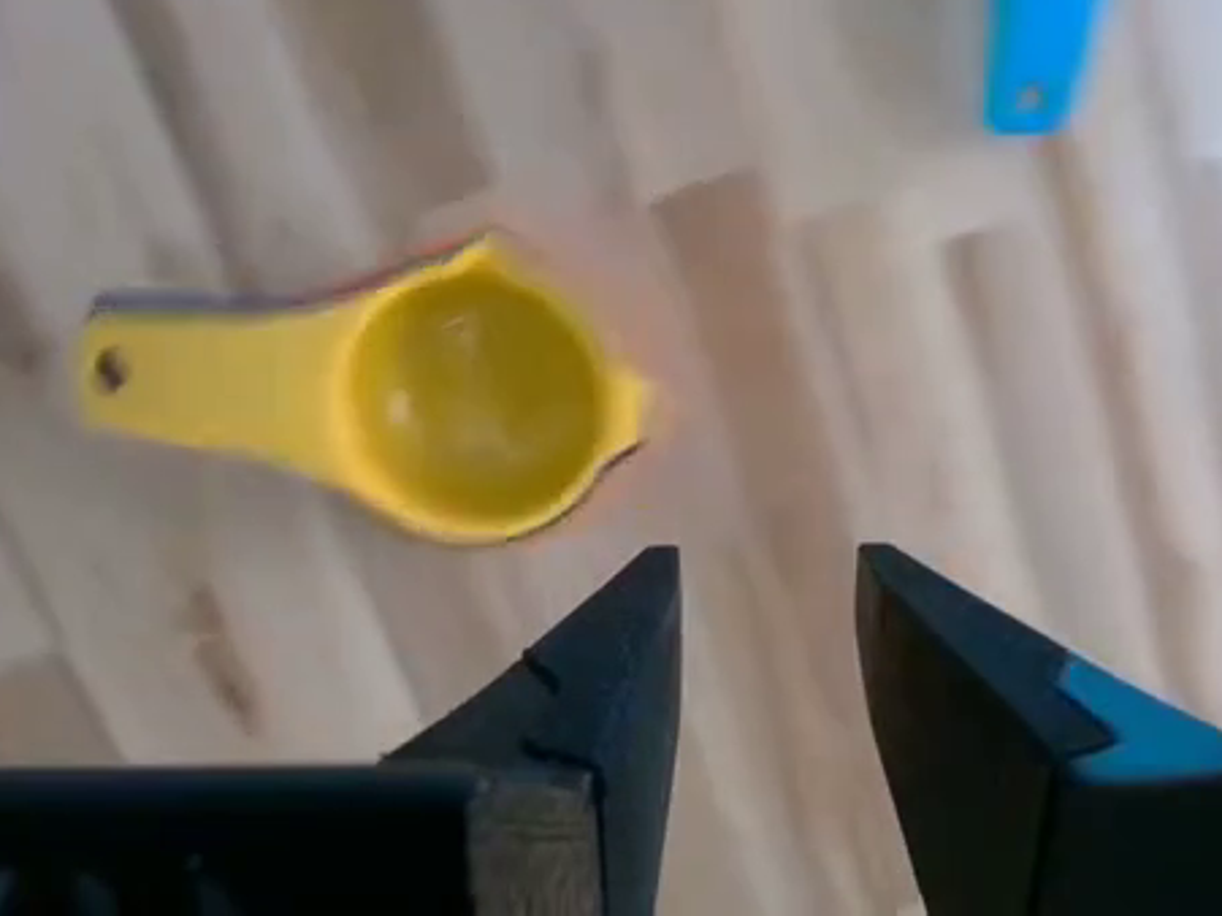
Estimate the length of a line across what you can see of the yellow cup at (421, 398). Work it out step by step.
Real size ≈ 12.1 cm
Edge pixels: (155, 441), (623, 367)
Apparent size = √((623 − 155)² + (441 − 367)²) = 474 px
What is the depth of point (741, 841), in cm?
33.0
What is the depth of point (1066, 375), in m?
0.321
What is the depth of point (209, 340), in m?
0.216
